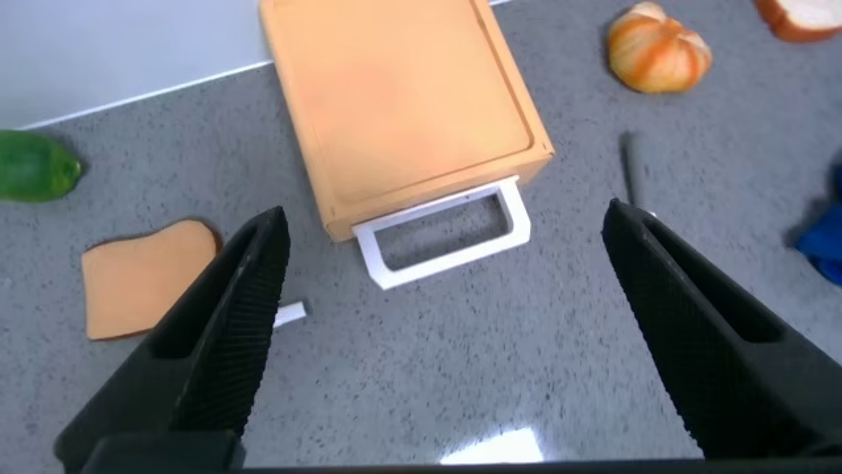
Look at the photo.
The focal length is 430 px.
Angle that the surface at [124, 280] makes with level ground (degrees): 1 deg
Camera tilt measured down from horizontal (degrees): 77 deg
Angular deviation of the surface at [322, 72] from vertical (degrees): 89 deg
